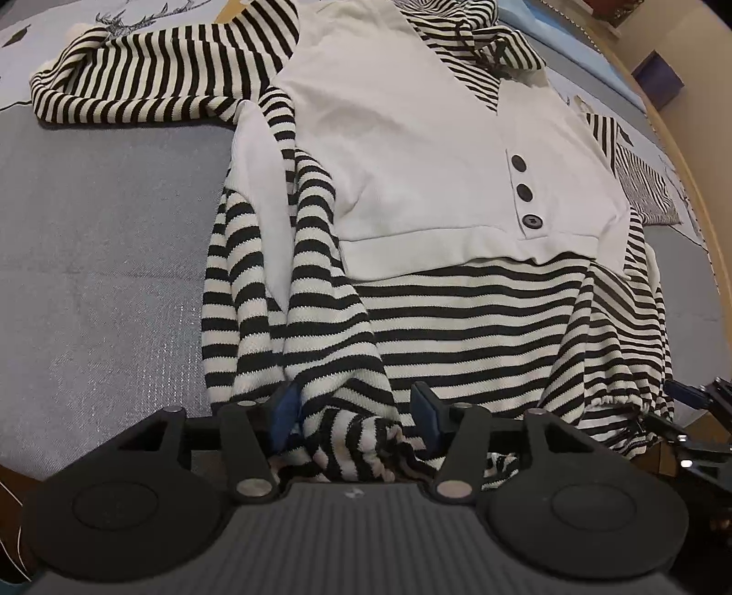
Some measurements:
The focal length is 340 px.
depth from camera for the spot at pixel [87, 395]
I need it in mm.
Maybe 162 millimeters.

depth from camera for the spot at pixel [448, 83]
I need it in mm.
Maybe 327 millimeters.

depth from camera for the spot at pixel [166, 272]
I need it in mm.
Maybe 199 millimeters.

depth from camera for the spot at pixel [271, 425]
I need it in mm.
Maybe 90 millimeters.

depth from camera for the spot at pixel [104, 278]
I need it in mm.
Maybe 185 millimeters.

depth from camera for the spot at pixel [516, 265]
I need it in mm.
Maybe 255 millimeters.

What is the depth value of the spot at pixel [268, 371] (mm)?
Somewhere near 159 millimeters.

